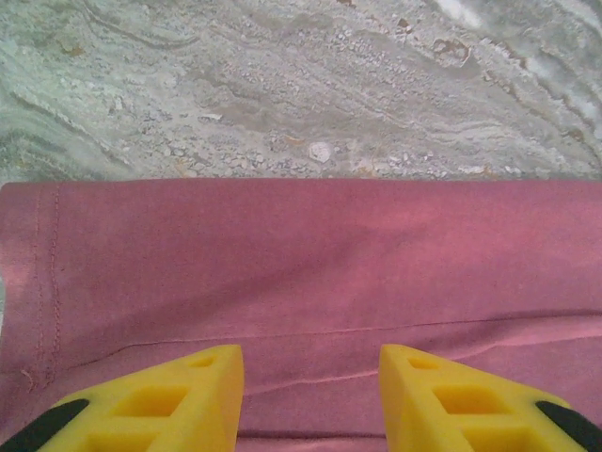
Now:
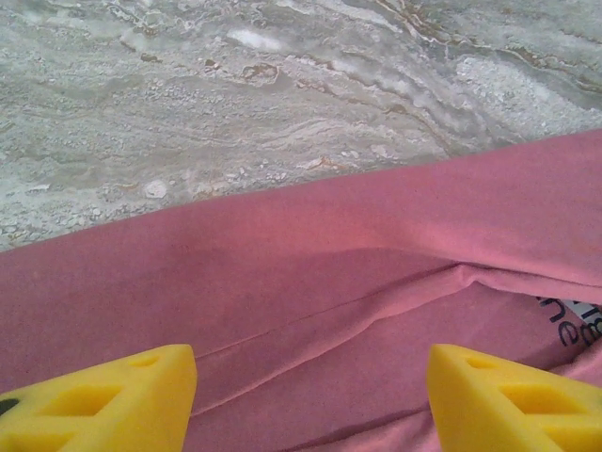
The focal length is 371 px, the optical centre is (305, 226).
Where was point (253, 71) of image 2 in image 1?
[444, 46]
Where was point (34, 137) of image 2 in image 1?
[215, 59]
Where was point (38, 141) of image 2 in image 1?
[218, 65]
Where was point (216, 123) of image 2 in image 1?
[393, 97]
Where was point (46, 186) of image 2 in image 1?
[218, 117]
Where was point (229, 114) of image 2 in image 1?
[409, 90]
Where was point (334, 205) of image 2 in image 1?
[484, 222]
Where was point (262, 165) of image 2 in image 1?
[427, 157]
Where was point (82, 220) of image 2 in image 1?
[245, 163]
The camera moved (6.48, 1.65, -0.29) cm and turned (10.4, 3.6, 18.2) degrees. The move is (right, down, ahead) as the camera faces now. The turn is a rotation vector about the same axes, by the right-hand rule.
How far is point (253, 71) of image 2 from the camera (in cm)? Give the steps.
Match in image 1: (444, 46)
Lens distortion: small
Without the rotation = (444, 46) rotated by (-10.4, -3.6, -18.2) degrees = (362, 97)
Disparity in x = 362 − 253 = 109 px
Pixels from centre = 362 − 305 = 57 px
Depth = (focal length × move right − pixels from centre × move ahead) ÷ disparity = (371 × 6.48 − 57 × (-0.29)) ÷ 109 = (2404.08 − (-16.53)) ÷ 109 = 2420.61 ÷ 109 = 22.2 cm
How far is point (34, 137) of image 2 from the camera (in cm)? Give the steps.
Match in image 1: (215, 59)
Lens distortion: small
Without the rotation = (215, 59) rotated by (-10.4, -3.6, -18.2) degrees = (160, 169)
Disparity in x = 160 − 34 = 126 px
Pixels from centre = 160 − 305 = -145 px
Depth = (focal length × move right − pixels from centre × move ahead) ÷ disparity = (371 × 6.48 − (-145) × (-0.29)) ÷ 126 = (2404.08 − 42.05) ÷ 126 = 2362.03 ÷ 126 = 18.7 cm
